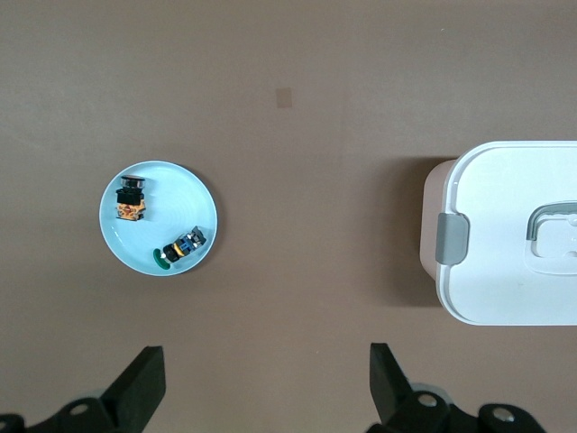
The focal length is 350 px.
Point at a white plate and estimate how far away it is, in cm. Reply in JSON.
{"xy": [178, 202], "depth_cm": 56.5}
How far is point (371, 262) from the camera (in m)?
0.59
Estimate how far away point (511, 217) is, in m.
0.43
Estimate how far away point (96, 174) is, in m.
0.56
